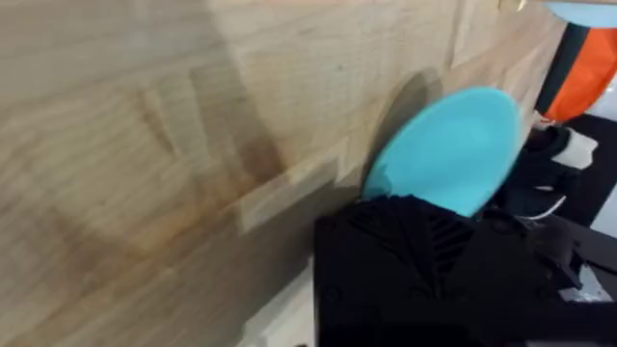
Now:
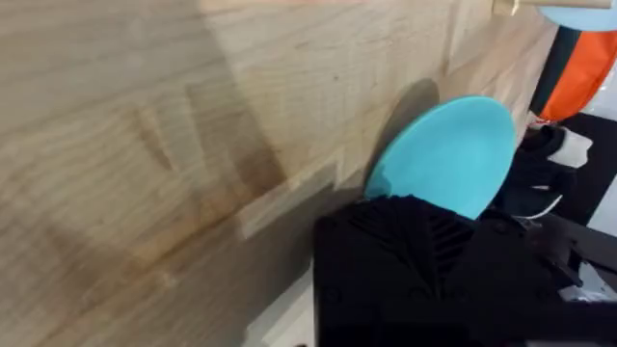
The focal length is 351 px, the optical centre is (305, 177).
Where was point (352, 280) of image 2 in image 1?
on the gripper
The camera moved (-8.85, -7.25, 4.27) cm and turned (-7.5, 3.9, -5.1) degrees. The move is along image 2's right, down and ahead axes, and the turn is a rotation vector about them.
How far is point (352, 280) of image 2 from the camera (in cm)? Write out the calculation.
Same point in image 1: it moves with the camera, so can't triangulate
Depth by eye ≈ 13.2 cm
